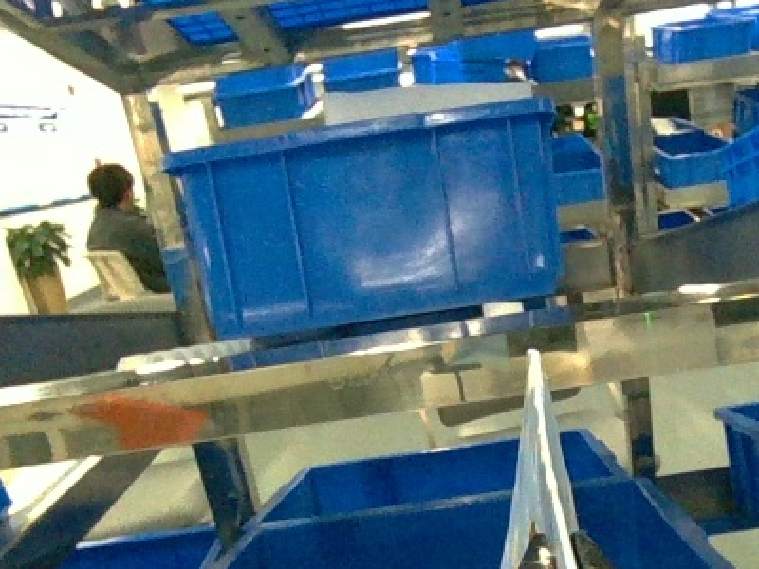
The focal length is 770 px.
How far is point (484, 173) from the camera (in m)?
0.674
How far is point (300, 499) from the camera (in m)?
1.120
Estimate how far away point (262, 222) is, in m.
0.678
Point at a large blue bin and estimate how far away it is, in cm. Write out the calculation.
Location: (414, 213)
Endpoints: (196, 246), (553, 194)
Size in the image = √((553 - 196)² + (246 - 194)²) = 361 px
Real size ≈ 32.0 cm
Distance from the camera = focal length · real size / size in the image = 770 · 32.0 / 361 = 68.3 cm
